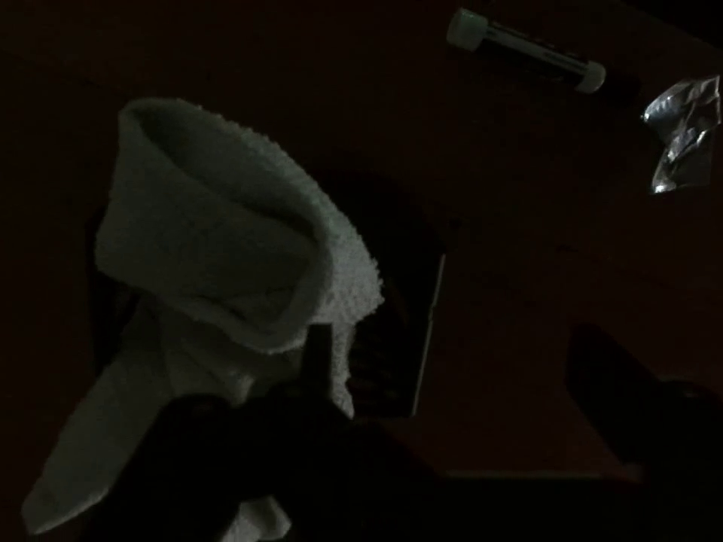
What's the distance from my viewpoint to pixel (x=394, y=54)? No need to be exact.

about 310 mm

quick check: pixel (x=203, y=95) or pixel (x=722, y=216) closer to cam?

pixel (x=203, y=95)

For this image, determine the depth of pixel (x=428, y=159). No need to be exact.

about 336 mm

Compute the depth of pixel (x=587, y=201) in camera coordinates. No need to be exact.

about 360 mm

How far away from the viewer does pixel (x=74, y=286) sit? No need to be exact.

about 341 mm

